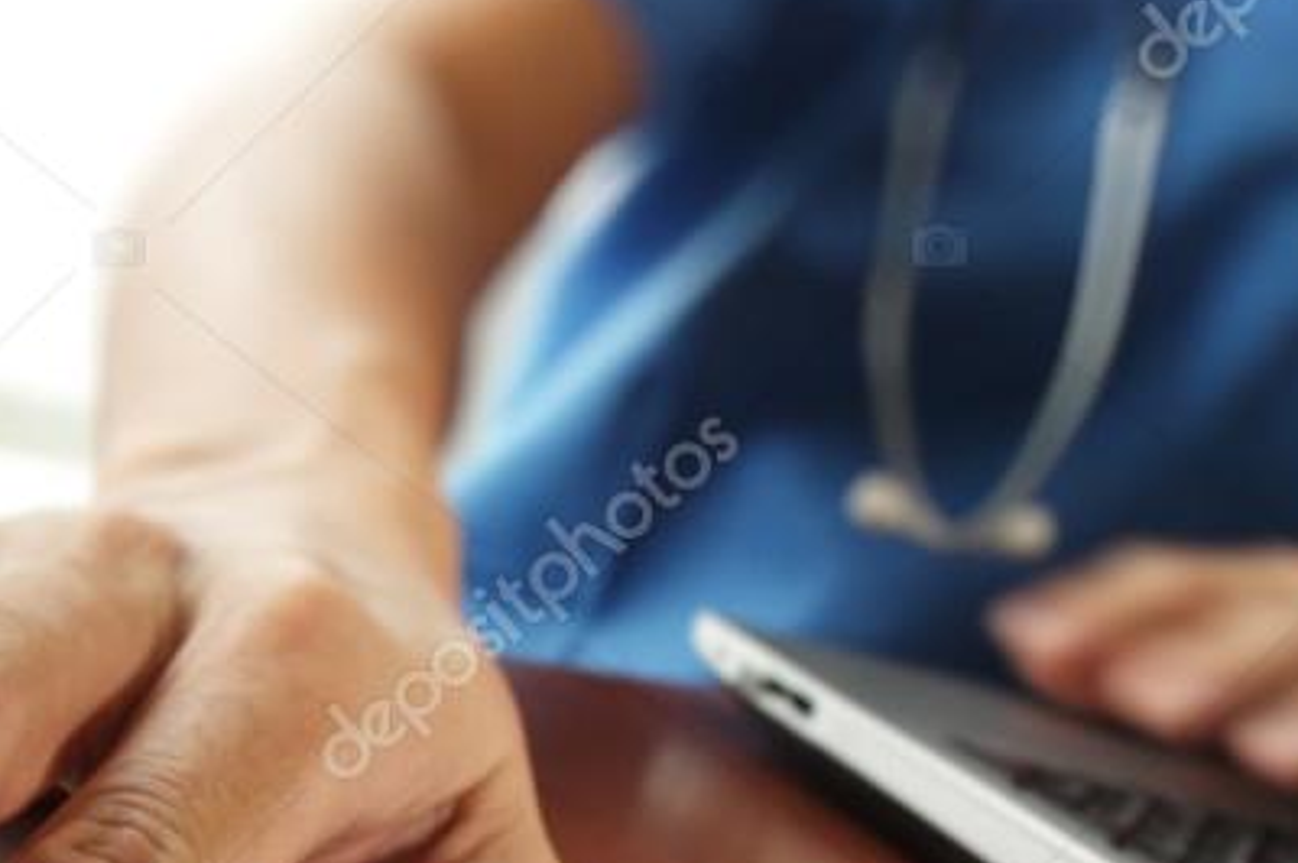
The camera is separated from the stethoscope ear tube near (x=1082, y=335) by 725 millimeters.
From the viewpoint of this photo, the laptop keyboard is 539 millimeters away.
